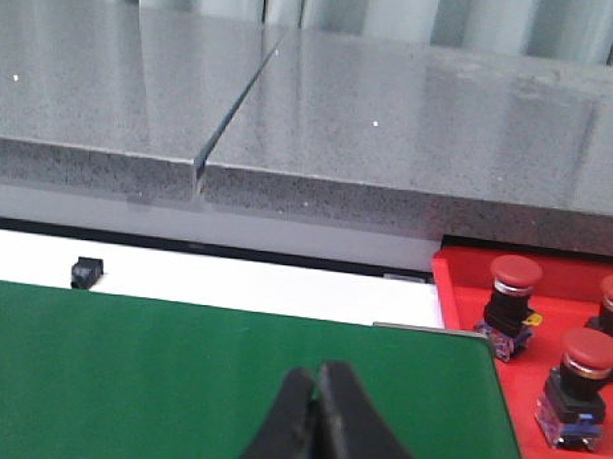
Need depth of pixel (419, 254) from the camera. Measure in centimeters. ~60.2 cm
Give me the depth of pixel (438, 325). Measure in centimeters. ~54.9 cm
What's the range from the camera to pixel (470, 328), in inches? ~21.4 in
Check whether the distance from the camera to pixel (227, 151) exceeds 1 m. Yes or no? no
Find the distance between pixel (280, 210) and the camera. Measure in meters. ~0.574 m
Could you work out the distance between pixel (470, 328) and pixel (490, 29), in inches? ~31.2 in
